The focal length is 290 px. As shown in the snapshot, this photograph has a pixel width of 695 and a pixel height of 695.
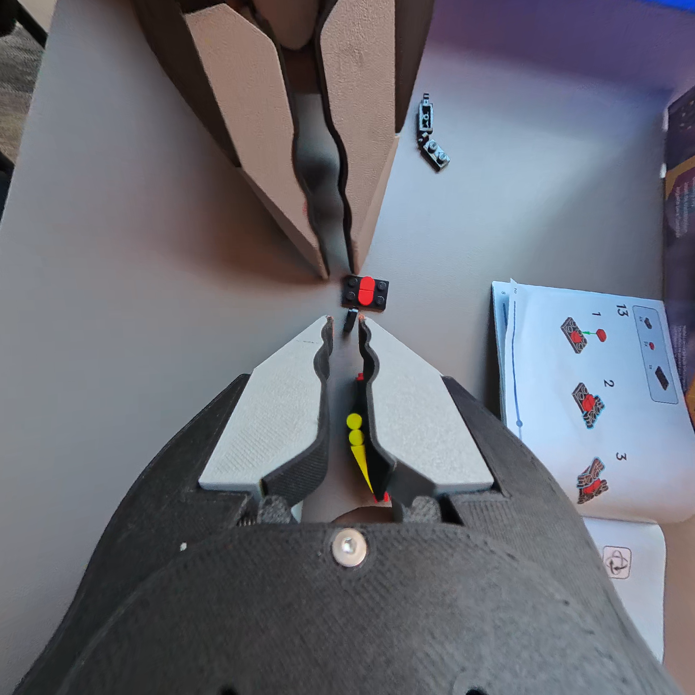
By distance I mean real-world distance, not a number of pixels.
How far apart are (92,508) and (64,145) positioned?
19.7cm

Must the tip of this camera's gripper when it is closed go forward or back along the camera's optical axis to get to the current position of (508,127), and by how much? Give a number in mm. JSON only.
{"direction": "forward", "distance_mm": 22}

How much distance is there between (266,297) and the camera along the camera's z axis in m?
0.162

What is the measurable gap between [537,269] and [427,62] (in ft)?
0.460

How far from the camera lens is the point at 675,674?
15.8 cm

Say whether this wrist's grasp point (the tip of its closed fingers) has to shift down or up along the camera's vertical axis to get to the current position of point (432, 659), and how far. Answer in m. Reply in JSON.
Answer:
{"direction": "down", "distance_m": 0.055}

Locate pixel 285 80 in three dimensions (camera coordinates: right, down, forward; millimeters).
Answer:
(-21, -92, 100)

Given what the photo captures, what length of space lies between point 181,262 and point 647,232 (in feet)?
0.892

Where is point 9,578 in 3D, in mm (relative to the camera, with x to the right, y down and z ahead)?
(-170, 116, 147)

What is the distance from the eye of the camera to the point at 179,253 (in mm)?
162

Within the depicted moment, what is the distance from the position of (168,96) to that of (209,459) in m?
0.208

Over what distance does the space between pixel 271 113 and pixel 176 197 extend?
90 millimetres

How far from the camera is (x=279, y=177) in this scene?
11.8 cm

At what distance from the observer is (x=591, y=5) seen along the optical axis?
18.2cm

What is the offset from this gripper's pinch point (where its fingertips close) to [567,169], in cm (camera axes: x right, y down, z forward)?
(13.2, -9.3, 2.2)

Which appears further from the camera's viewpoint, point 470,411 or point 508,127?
point 508,127

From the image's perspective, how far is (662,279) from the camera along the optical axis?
173 millimetres

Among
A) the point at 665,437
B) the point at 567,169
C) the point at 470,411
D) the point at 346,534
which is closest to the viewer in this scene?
the point at 346,534

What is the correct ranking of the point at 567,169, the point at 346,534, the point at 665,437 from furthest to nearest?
the point at 567,169
the point at 665,437
the point at 346,534

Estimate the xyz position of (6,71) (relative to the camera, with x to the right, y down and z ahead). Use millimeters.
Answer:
(-1060, -859, 906)

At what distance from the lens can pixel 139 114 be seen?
0.165 m

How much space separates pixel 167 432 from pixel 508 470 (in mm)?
160

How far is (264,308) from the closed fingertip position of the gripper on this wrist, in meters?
0.047

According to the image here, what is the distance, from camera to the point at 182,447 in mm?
71

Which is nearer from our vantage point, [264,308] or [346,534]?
[346,534]

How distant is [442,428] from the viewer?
7.8 cm

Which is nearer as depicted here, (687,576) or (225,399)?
(225,399)
